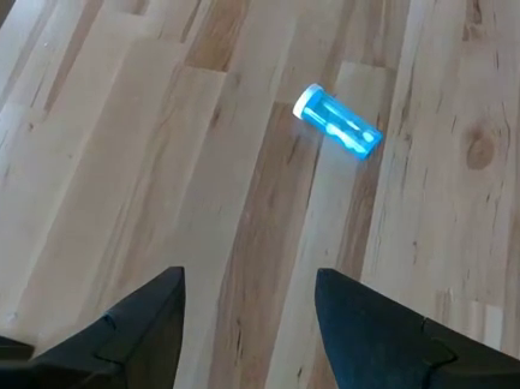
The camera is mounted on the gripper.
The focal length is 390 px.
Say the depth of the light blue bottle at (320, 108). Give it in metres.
0.280 m

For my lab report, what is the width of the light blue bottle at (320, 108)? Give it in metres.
0.023 m

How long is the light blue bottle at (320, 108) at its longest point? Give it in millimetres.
62 mm

